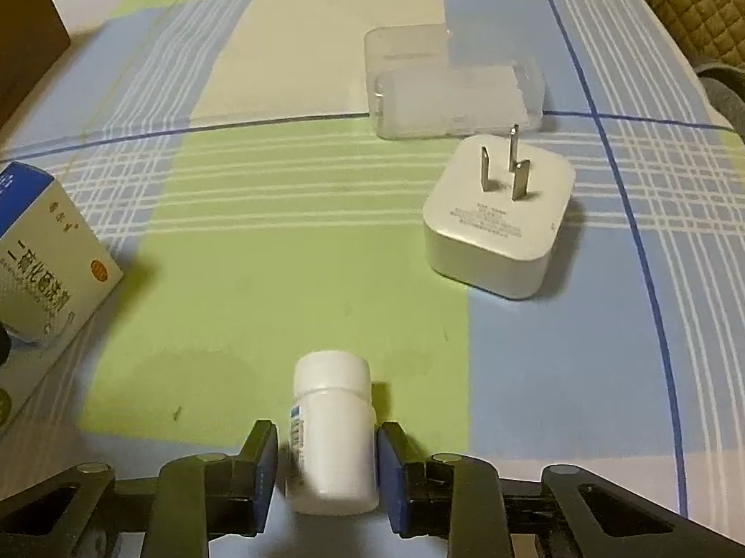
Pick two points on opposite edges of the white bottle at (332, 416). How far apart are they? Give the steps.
True size ≈ 4.5 cm
Edge pixels: (332, 350), (332, 516)
Size in the image = 516 − 350 = 166 px
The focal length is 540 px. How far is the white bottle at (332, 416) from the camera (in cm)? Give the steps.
Depth = focal length × true size ÷ size in the image = 540 × 4.5 ÷ 166 = 14.6 cm
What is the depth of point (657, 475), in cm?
15.1
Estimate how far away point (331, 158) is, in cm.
25.3
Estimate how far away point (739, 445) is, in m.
0.148
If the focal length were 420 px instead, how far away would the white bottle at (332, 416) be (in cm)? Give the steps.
Depth = focal length × true size ÷ size in the image = 420 × 4.5 ÷ 166 = 11.4 cm
